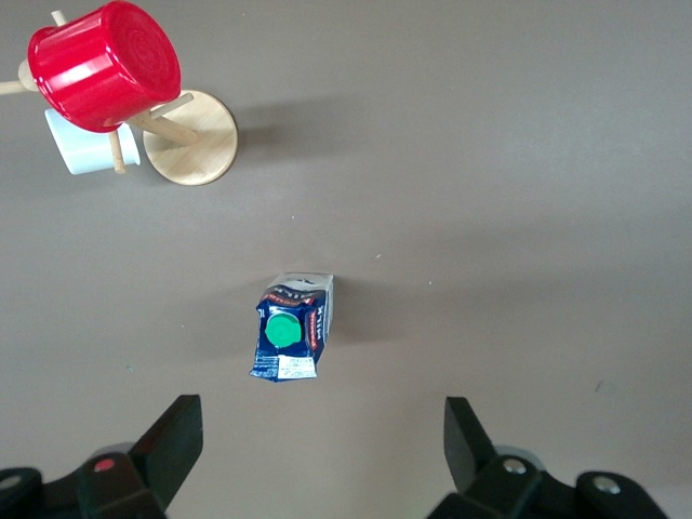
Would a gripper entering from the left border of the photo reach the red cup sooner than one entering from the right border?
yes
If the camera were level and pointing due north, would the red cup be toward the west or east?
west
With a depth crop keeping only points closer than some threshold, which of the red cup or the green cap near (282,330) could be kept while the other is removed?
the red cup
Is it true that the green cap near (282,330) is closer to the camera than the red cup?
no
